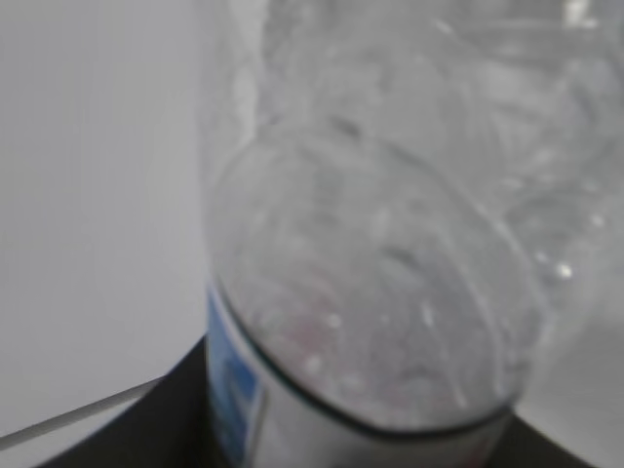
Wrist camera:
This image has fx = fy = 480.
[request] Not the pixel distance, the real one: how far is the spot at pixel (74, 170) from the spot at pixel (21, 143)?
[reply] 1.2 in
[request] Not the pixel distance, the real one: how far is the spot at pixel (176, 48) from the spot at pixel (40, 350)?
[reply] 8.1 in
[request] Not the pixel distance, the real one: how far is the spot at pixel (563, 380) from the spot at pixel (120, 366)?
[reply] 9.8 in
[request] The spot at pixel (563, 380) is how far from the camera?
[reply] 7.7 in
